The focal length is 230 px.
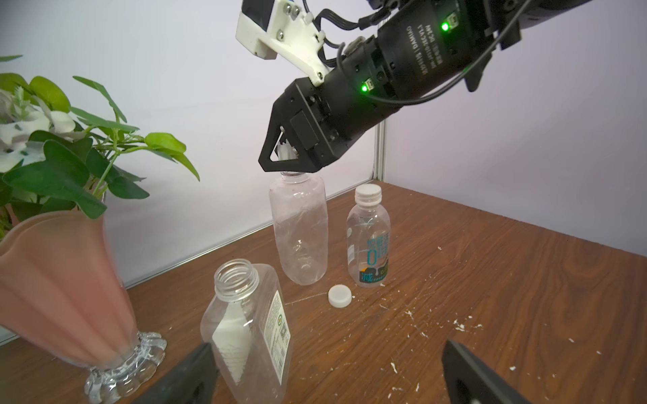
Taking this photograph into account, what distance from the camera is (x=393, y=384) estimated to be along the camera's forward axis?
27.1cm

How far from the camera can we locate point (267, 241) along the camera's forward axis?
54.9 cm

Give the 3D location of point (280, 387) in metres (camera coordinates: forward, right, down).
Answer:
(0.258, -0.049, 0.179)

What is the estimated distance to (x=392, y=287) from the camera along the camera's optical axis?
0.40 metres

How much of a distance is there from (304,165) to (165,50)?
15.85 inches

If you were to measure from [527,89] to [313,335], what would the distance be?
60.2cm

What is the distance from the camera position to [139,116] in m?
0.42

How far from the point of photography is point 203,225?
1.806 feet

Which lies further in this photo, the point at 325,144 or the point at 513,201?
the point at 513,201

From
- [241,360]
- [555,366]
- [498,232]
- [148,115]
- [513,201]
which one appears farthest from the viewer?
[513,201]

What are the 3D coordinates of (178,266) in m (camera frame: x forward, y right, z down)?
(0.499, -0.321, 0.097)

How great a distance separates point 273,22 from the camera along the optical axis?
0.605 ft

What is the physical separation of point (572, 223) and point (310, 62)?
24.73 inches

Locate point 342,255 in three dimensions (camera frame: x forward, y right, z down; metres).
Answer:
(0.482, 0.039, 0.071)

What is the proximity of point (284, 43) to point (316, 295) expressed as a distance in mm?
334

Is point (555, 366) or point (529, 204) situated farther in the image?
point (529, 204)

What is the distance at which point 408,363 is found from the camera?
289 millimetres

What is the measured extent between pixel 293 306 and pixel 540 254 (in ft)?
1.55

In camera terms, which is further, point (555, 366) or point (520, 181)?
point (520, 181)

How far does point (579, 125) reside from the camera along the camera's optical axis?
1.391 ft

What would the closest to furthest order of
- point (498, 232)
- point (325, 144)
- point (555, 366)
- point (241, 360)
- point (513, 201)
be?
1. point (325, 144)
2. point (241, 360)
3. point (555, 366)
4. point (498, 232)
5. point (513, 201)

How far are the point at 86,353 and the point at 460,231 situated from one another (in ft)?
2.12

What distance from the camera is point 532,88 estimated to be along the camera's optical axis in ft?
1.49
